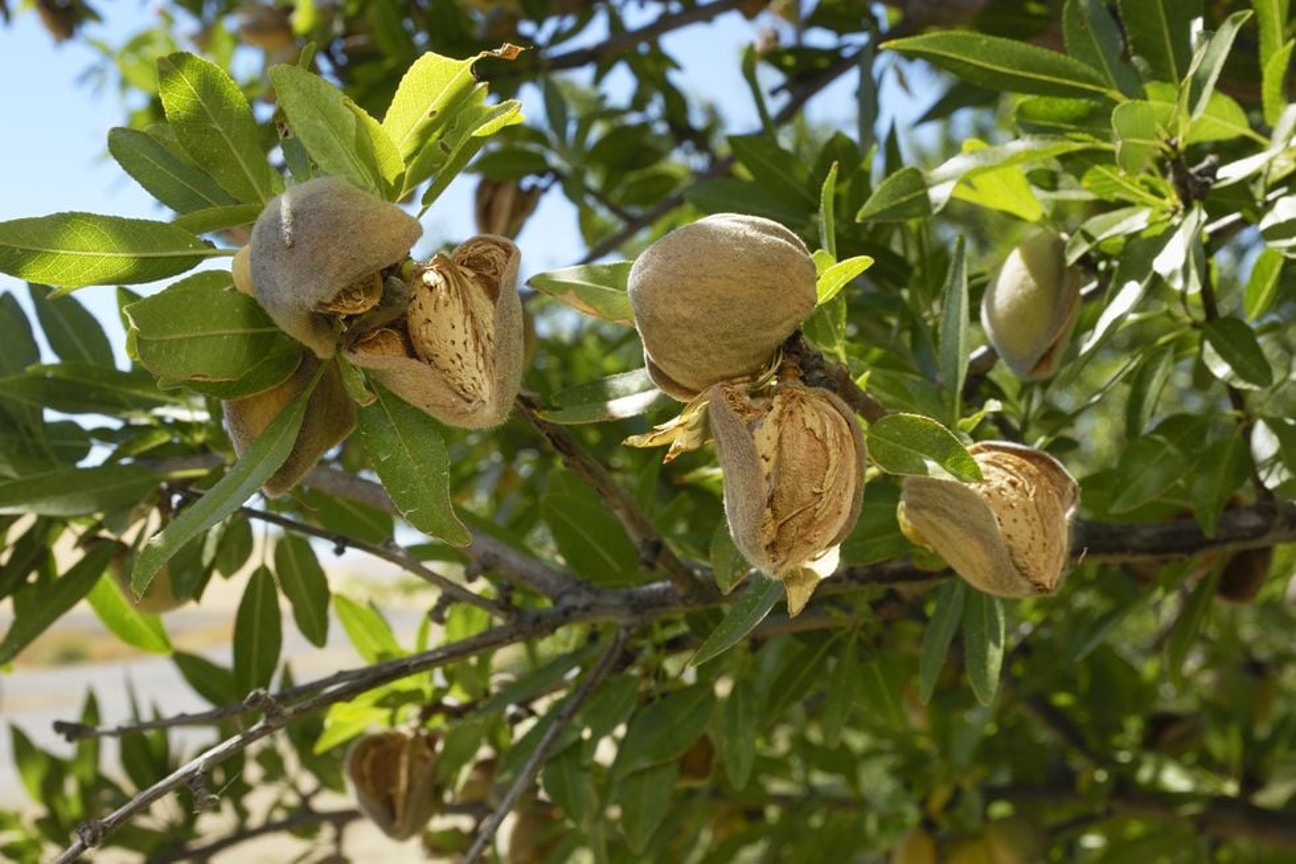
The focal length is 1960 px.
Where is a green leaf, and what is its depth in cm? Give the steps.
Location: (1007, 65)
Edges: (885, 44), (1118, 91)
Apparent size = √((1118 - 885)² + (91 - 44)²) = 238 px
Actual size ≈ 5.2 cm
Distance from the camera = focal length · actual size / apparent size = 1960 · 5.2 / 238 = 42.8 cm
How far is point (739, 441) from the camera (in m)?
0.320
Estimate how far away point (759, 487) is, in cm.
31.9
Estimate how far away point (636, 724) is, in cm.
48.4
